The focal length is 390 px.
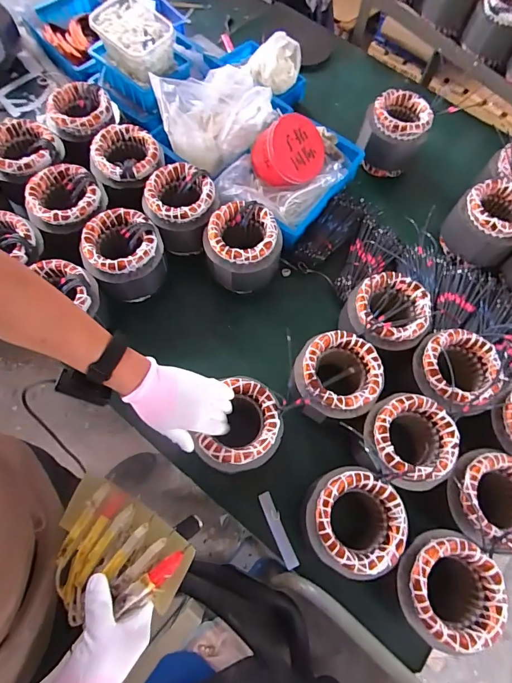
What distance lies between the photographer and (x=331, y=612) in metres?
0.57

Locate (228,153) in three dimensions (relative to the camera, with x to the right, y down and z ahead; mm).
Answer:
(-60, -412, 854)

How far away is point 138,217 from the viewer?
744mm

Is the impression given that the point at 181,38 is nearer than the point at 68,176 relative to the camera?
No

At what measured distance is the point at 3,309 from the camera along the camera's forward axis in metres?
0.41

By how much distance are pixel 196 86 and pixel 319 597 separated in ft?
3.20

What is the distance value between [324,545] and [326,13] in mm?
2063

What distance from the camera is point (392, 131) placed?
0.88 m

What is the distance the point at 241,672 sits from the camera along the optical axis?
48.0 cm

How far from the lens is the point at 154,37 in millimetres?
821

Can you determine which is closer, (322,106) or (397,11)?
(322,106)

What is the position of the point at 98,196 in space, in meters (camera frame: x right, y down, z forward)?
(-0.309, -0.286, 0.767)

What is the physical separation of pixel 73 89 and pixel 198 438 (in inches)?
32.73

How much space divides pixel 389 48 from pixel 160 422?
2.61 m

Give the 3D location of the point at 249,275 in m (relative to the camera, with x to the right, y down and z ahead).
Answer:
(-0.013, -0.126, 0.752)

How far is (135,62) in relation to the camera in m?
0.84

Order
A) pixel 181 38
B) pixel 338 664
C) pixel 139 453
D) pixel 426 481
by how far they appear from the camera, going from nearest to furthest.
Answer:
pixel 426 481 < pixel 338 664 < pixel 181 38 < pixel 139 453

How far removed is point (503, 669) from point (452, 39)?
2.00 metres

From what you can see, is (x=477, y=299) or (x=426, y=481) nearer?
(x=426, y=481)

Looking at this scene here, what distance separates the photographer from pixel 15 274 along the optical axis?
1.366ft

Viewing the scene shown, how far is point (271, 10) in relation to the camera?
3.812 ft

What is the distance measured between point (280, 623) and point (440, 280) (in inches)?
28.84

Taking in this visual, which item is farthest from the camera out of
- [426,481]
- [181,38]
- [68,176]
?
[181,38]
